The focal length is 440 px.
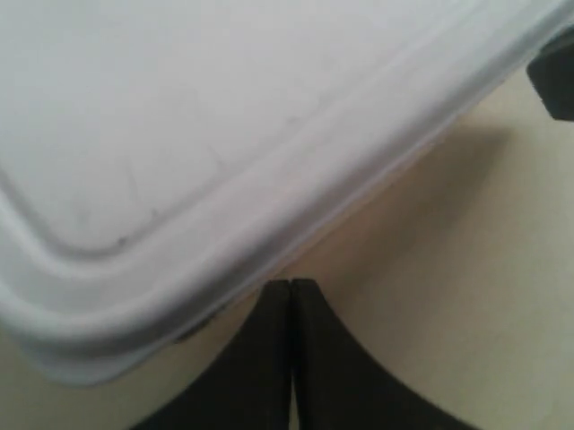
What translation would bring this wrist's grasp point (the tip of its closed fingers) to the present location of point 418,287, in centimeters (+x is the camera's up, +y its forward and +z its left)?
(0.5, 1.0, -3.7)

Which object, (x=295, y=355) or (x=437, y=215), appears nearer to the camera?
(x=295, y=355)

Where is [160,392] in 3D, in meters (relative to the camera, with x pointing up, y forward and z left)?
(-0.055, 0.124, 0.035)

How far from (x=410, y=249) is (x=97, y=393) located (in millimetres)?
99

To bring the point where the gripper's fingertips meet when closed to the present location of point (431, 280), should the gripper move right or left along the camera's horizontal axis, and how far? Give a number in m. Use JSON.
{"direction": "right", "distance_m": 0.041}

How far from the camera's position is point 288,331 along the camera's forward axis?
9.5cm

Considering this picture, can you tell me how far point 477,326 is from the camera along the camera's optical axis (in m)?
0.125

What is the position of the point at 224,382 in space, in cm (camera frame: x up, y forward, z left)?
(-3.0, 7.1, 1.0)

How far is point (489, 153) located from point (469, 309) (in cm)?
5.0

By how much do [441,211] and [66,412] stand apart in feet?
0.400

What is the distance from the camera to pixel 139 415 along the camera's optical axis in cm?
12.2

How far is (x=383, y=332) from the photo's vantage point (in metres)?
0.126

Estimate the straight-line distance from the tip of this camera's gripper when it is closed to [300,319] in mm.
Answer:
26

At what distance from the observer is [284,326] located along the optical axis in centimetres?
9.2

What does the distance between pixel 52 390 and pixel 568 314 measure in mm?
145

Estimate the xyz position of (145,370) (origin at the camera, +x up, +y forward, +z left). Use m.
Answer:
(-0.050, 0.126, 0.040)

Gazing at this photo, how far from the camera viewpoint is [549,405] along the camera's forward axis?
118 mm

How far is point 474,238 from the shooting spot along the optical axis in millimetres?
133

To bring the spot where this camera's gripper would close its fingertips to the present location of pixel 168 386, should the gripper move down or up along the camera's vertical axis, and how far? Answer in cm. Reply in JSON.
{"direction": "down", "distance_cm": 2.2}

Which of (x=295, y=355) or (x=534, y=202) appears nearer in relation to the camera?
(x=295, y=355)

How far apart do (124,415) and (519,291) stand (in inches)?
4.57

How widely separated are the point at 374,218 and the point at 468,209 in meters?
0.029

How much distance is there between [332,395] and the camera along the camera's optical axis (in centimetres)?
6.6

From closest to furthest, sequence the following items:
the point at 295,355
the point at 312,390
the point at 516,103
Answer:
the point at 312,390 → the point at 295,355 → the point at 516,103

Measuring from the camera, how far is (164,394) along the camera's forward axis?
0.124 metres

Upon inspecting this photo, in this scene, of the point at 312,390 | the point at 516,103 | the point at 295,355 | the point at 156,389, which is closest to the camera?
the point at 312,390

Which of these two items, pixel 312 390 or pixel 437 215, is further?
pixel 437 215
